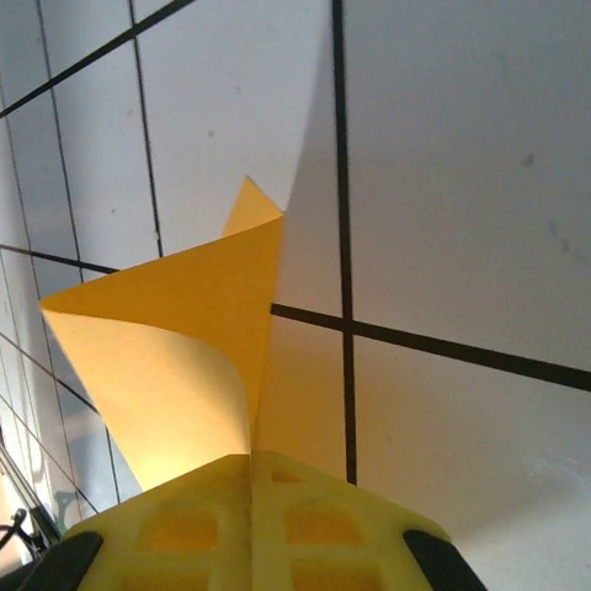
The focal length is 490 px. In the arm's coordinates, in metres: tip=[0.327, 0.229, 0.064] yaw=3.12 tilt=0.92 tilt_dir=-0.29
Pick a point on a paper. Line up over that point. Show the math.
Paper: at (177, 333)
Going straight down, the gripper lands at: (407, 402)
Error right in the image ≈ -0.041 m
Error up in the image ≈ 0.017 m
Image right, in the arm's axes = (cos(yaw), sin(yaw)) = (cos(3.12), sin(3.12)) = (-1.000, 0.022)
Image up, in the arm's axes = (-sin(yaw), cos(yaw)) = (-0.022, -1.000)
Move = error right × image right + error up × image up = -0.041 × (-1.000, 0.022) + 0.017 × (-0.022, -1.000) = (0.041, -0.018) m
Goal = tip + move = (0.327, 0.229) + (0.041, -0.018) = (0.368, 0.211) m
Distance to move = √(0.041² + (-0.018)²) = 0.045 m
Lined up already (within 0.02 m)? 0.045 ≥ 0.02, so no
